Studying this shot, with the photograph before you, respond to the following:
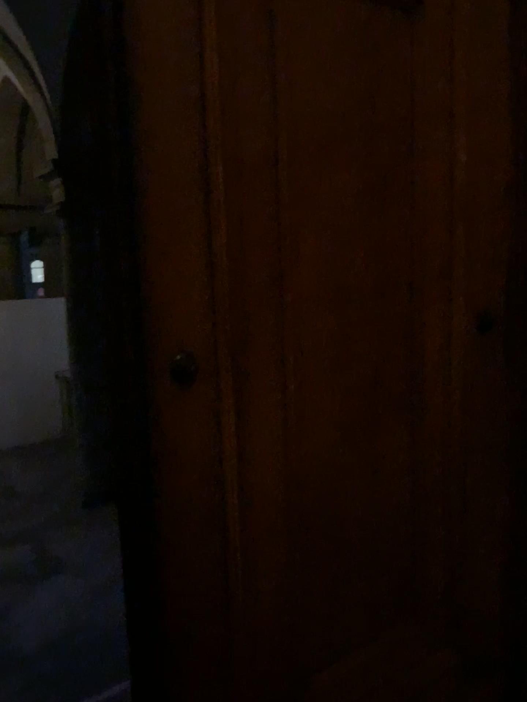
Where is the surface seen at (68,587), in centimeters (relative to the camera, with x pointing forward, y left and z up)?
(452, 150, -188)

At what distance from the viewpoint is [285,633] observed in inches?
54.1

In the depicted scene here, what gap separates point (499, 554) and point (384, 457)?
74 centimetres

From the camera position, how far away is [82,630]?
3955mm

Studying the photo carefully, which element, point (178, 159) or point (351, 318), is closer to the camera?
point (178, 159)

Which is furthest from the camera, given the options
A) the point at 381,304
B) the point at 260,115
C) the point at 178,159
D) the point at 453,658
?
the point at 453,658

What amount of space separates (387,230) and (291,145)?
1.16 ft

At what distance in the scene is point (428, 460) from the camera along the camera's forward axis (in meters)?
1.64

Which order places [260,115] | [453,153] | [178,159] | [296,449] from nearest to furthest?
[178,159] < [260,115] < [296,449] < [453,153]

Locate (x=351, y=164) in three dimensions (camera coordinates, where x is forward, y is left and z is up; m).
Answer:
(1.38, -0.21, 0.42)

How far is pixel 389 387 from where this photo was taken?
5.01ft

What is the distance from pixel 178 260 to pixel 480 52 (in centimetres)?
111

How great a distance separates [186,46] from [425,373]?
1004 mm

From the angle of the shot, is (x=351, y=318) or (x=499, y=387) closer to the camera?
(x=351, y=318)

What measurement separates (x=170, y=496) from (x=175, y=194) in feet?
1.90

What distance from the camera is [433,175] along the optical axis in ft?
5.07

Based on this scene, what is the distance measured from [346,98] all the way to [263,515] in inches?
38.1

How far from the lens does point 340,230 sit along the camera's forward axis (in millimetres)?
1376

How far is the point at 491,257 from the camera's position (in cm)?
174

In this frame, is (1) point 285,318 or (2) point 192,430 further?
(1) point 285,318

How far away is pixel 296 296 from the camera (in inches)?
51.5

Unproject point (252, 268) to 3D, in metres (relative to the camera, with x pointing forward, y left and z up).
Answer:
(1.23, 0.02, 0.16)

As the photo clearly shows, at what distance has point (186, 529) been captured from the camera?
46.1 inches
